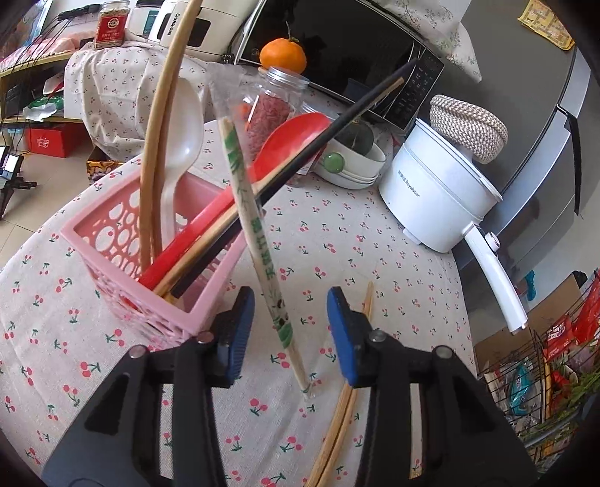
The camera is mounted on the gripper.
Between the spot at pixel (348, 130) and the spot at pixel (401, 341), the nearer to the camera turns out to be the spot at pixel (401, 341).
Of the spot at pixel (311, 222) and the spot at pixel (185, 173), the one in front from the camera's view is the spot at pixel (185, 173).
Measured from the camera, the spot at pixel (204, 114) is 454 millimeters away.
